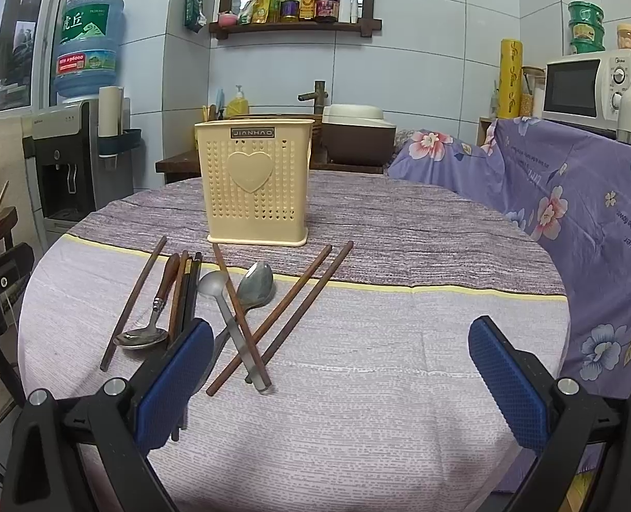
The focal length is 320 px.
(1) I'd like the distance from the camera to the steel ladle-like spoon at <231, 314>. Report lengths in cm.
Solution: Roughly 27.5 centimetres from the viewpoint.
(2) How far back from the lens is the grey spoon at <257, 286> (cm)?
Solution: Approximately 29.2 centimetres.
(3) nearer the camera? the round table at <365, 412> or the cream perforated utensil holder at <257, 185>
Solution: The nearer one is the round table.
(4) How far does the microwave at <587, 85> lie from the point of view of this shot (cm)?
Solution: Maybe 56.8 centimetres.
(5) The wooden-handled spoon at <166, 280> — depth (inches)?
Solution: 12.2 inches, roughly.
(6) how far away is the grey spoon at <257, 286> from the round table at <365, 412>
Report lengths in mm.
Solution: Close to 155 millimetres.
